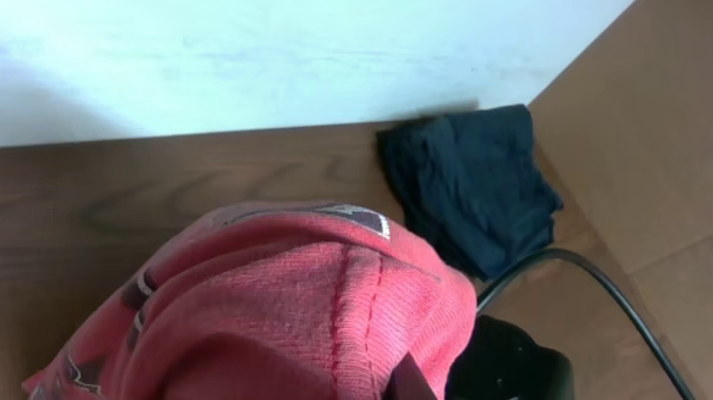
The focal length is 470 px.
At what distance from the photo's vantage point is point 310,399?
0.222ft

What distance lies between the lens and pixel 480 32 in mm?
710

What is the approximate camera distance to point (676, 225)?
829mm

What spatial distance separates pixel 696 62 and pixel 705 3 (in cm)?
9.1

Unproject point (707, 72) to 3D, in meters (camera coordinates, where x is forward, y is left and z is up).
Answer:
(0.756, -0.576, 0.209)

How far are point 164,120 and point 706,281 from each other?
3.000 feet

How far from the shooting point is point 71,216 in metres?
0.512

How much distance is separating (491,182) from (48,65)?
596 mm

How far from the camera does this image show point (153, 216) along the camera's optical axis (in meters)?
0.554

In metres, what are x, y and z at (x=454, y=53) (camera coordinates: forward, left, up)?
(0.735, -0.154, 0.230)

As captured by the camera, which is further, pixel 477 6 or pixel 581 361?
pixel 581 361

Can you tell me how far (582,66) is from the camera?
0.924 m

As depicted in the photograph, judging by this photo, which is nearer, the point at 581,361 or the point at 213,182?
the point at 213,182

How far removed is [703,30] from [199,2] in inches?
30.73

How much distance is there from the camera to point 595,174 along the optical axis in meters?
0.939

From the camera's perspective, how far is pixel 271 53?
571 millimetres

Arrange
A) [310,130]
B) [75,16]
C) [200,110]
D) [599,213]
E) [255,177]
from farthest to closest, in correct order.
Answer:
[599,213]
[310,130]
[255,177]
[200,110]
[75,16]

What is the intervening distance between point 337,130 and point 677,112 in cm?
58.9

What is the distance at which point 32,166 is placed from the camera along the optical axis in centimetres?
52.2

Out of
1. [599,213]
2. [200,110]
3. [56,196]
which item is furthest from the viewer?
[599,213]

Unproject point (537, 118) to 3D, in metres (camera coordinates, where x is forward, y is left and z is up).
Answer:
(1.024, -0.399, 0.179)

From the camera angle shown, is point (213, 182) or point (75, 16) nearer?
point (75, 16)

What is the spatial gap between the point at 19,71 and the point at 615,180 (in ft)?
3.123
